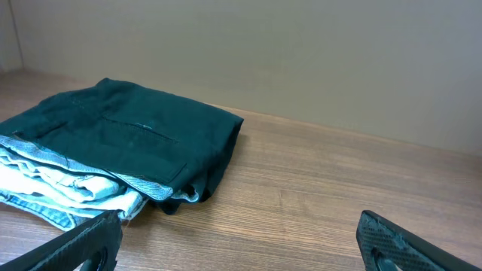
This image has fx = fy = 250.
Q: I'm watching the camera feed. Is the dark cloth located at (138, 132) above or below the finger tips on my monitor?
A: Above.
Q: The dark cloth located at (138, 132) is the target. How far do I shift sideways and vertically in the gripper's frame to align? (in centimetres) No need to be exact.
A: 14 cm to the left, then 7 cm down.
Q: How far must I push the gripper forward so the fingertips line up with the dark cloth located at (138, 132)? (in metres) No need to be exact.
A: 0.23 m.
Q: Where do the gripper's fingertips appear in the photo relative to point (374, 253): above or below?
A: Above.
